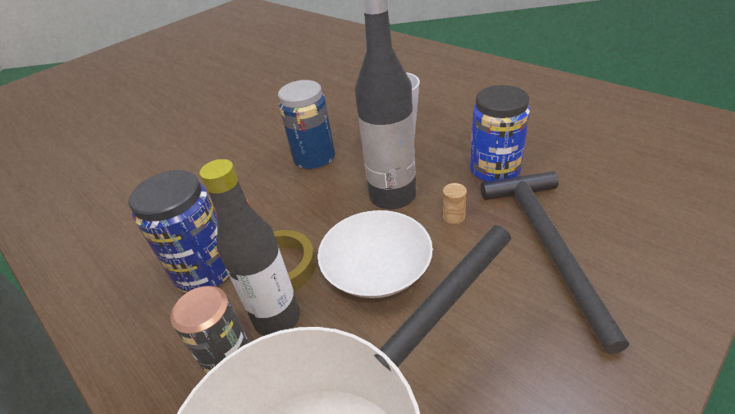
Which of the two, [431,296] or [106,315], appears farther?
[106,315]

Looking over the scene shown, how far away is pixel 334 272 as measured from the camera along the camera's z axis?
0.582 m

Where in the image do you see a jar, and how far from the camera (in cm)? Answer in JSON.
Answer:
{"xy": [499, 132], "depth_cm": 64.3}

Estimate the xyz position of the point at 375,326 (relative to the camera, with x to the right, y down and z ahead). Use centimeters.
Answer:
(0.9, 14.3, 53.7)

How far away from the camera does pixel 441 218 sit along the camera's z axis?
664 millimetres

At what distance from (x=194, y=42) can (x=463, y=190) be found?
1.069m

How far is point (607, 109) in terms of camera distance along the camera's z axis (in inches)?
32.75

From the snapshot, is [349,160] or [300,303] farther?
[349,160]

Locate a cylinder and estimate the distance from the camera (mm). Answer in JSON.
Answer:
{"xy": [454, 203], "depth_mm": 626}

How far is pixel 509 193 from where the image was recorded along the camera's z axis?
0.670m

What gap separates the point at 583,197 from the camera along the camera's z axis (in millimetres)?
664

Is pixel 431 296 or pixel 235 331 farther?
pixel 235 331

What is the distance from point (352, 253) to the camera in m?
0.620

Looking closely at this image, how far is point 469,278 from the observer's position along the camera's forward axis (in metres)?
0.414

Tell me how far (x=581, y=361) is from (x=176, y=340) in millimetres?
468

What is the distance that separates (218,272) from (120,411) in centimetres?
18.7

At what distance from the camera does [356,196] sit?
2.366ft

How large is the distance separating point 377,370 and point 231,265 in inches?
7.08

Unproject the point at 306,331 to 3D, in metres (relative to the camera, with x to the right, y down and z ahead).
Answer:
(-0.056, 0.113, 0.409)

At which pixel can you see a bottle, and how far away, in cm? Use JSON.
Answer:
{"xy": [250, 253], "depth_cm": 44.9}
